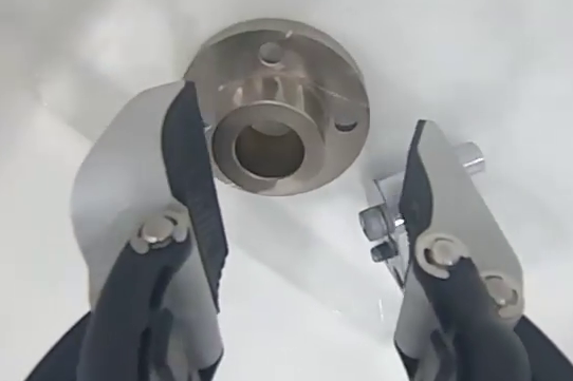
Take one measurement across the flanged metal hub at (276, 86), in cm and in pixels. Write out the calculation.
Real size ≈ 4.9 cm
Opposite edges: (253, 20), (312, 189)
Apparent size = √((312 - 253)² + (189 - 20)²) = 179 px
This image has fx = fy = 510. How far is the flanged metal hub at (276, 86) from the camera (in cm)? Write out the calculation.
Distance from the camera = focal length · real size / apparent size = 510 · 4.9 / 179 = 14.0 cm
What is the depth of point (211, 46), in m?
0.14
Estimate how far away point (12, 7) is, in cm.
13.4
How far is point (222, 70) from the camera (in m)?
0.14
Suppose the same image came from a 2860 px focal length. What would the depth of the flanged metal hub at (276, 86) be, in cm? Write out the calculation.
Distance from the camera = focal length · real size / apparent size = 2860 · 4.9 / 179 = 78.3 cm
